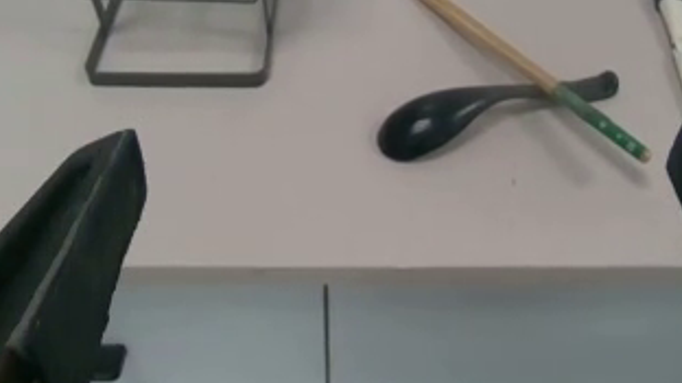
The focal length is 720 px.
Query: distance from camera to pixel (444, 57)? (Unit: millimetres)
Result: around 471 millimetres
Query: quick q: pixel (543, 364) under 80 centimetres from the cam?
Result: yes
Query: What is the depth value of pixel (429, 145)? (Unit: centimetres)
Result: around 40 centimetres
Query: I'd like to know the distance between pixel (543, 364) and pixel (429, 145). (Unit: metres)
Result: around 0.20 metres
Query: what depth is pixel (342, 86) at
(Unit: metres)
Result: around 0.45 metres
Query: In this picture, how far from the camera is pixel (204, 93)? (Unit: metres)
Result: around 0.44 metres
